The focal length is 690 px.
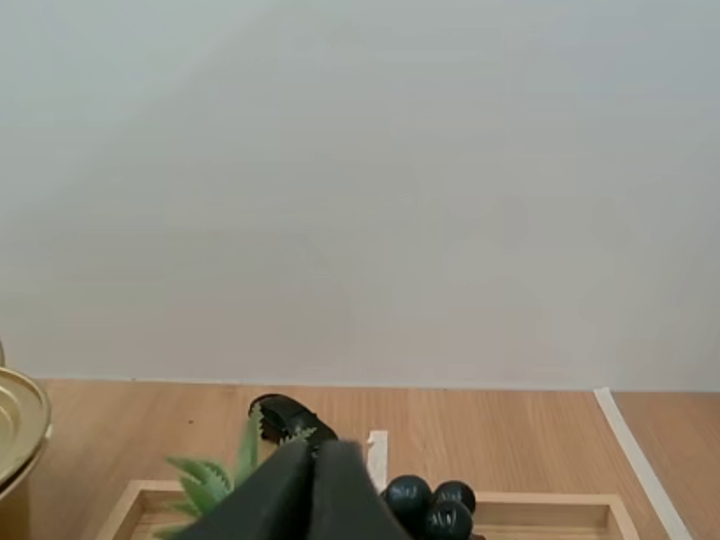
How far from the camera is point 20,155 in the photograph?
18.36 inches

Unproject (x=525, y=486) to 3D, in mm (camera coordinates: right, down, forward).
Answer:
(98, 128, 396)

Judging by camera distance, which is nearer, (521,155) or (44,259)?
(521,155)

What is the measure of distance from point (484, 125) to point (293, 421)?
225 mm

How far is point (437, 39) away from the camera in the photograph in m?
0.42

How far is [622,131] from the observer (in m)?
0.43

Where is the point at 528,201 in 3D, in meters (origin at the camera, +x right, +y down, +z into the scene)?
(0.114, -0.046, 0.455)

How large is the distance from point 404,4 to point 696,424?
1.115 feet

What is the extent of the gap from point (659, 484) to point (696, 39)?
0.27 meters

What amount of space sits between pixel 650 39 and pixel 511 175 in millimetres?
118

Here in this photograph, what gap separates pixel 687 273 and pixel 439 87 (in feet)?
0.71

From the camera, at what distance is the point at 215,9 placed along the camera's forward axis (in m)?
0.42

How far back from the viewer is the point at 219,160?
459 mm

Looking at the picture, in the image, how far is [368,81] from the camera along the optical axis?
43.4 cm

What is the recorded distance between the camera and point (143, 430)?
1.502 feet

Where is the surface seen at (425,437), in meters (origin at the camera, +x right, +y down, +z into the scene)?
(0.043, 0.110, 0.446)

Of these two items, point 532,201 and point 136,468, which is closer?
point 136,468

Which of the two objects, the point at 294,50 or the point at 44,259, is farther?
the point at 44,259

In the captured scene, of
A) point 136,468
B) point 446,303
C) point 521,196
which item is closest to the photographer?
point 136,468

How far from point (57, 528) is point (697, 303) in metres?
0.43

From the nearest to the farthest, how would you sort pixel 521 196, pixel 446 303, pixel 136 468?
pixel 136 468 → pixel 521 196 → pixel 446 303

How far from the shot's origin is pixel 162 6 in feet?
1.40

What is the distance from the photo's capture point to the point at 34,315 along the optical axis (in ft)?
1.67
